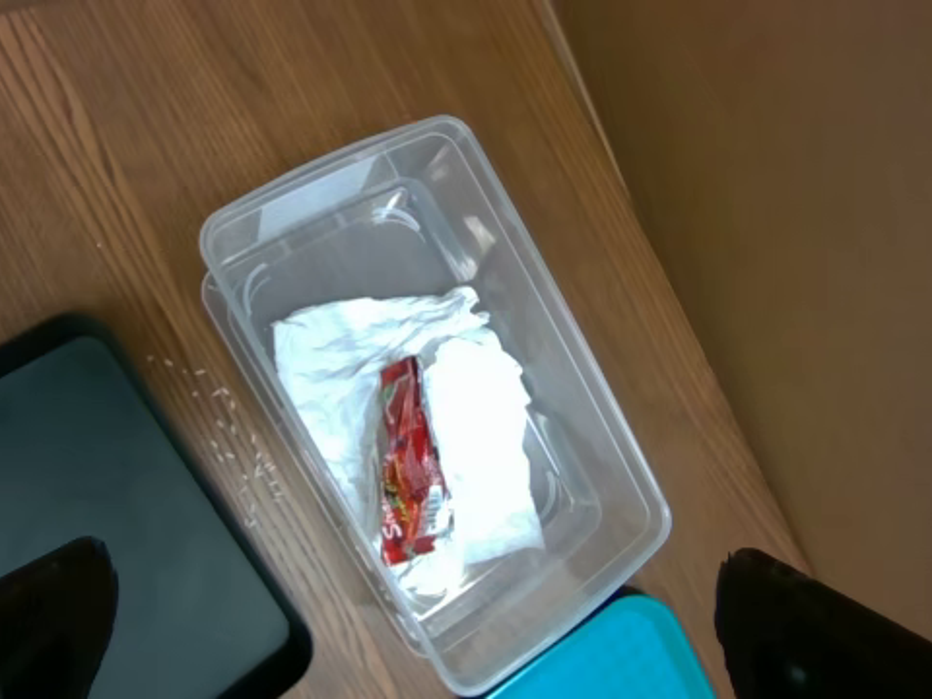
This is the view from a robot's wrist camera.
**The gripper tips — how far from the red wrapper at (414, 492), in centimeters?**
32 cm

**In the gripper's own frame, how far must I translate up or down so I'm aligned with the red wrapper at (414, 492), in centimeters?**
19 cm down

